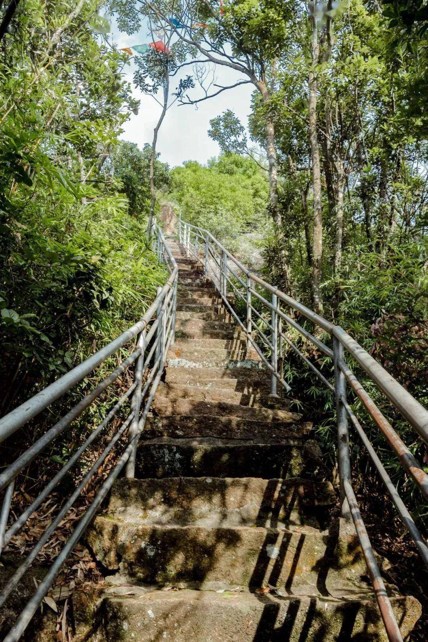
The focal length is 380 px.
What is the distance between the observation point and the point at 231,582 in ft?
5.18

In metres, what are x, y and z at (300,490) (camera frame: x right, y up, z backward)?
(0.45, -0.87, -1.97)

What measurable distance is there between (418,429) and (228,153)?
1391cm

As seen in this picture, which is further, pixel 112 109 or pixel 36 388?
pixel 112 109

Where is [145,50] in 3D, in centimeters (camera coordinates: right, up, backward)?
(-143, 565, -799)

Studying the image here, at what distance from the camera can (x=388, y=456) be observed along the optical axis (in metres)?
2.91

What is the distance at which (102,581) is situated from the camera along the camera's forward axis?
1.57 metres

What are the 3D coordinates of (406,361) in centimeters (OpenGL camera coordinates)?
(118, -25, -234)

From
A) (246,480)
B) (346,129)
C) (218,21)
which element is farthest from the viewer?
(218,21)

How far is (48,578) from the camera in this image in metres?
1.04

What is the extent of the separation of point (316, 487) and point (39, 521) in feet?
5.33

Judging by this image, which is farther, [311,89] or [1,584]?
[311,89]

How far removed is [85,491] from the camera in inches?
103

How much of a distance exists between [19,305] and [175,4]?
30.9ft

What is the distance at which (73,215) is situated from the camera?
275 cm

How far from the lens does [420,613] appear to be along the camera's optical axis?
4.25 ft

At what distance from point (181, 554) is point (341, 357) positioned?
1.12 metres

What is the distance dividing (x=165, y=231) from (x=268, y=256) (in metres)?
15.1

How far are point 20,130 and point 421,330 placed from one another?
2388 millimetres

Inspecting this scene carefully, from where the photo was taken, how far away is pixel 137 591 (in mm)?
1444

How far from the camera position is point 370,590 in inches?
58.7

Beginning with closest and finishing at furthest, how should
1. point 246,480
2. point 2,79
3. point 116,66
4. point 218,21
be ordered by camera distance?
point 246,480 → point 2,79 → point 116,66 → point 218,21

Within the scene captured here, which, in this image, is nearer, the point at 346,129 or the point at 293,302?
the point at 293,302
